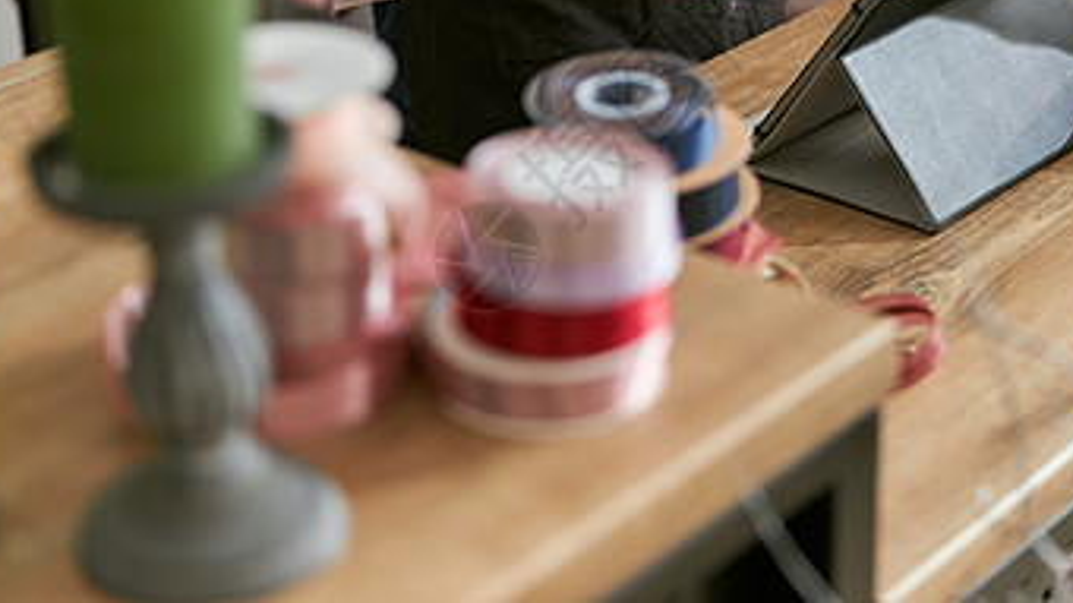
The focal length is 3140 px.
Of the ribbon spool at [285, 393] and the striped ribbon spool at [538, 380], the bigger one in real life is the ribbon spool.
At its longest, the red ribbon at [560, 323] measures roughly 7 cm.
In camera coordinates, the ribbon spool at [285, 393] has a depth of 112 cm.
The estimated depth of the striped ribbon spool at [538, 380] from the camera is 113 cm.
